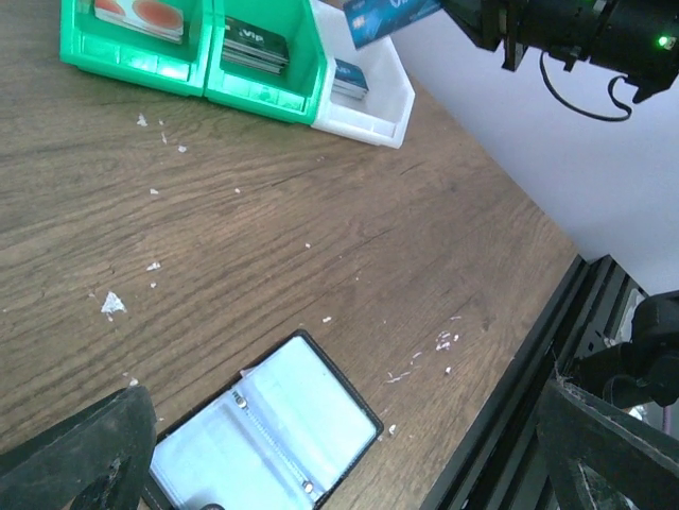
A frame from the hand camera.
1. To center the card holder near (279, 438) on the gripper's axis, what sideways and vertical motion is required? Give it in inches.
It's 1.8 in left and 6.3 in down in the gripper's frame.
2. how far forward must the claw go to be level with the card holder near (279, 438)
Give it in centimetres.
13.6 cm in the pointing direction.
